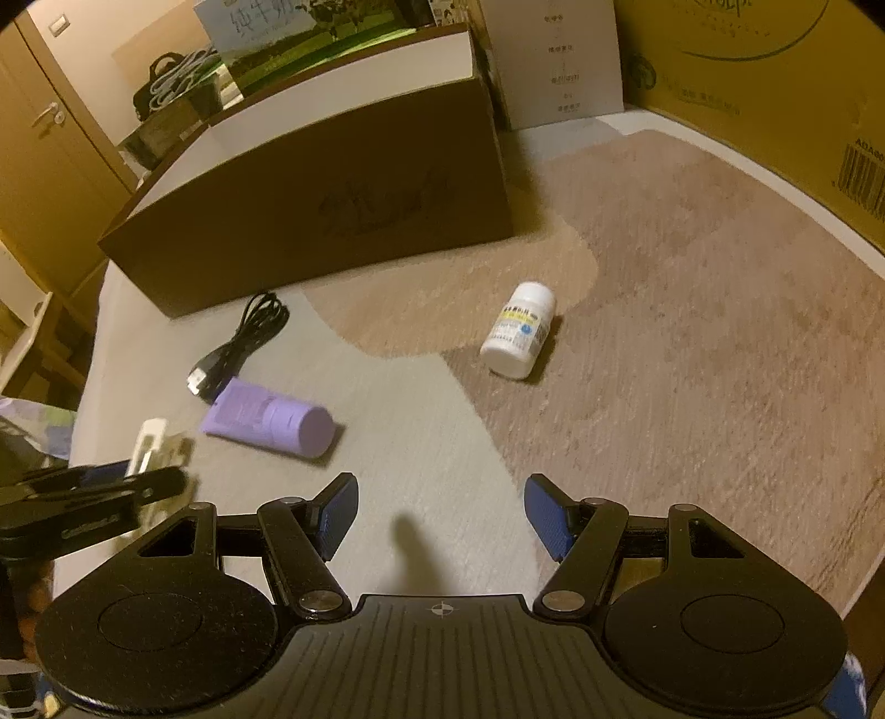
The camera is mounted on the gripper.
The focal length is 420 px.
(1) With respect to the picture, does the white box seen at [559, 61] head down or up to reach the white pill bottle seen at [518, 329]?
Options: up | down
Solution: down
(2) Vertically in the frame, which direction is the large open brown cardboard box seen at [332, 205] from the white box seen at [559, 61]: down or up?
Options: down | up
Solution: down
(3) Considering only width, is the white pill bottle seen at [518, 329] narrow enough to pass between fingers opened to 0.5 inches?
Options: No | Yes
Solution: No
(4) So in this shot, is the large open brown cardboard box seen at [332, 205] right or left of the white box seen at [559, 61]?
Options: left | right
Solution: left
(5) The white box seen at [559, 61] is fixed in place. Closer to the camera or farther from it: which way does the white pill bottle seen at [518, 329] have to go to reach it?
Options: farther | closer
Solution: farther
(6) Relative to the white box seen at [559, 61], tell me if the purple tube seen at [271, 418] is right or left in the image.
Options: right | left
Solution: left
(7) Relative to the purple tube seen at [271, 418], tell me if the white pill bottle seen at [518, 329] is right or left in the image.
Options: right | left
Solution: right
